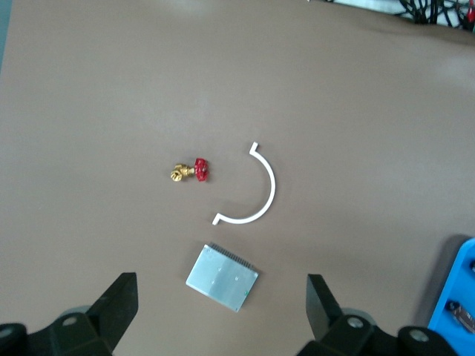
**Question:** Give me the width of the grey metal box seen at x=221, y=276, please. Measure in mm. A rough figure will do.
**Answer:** approx. 130 millimetres

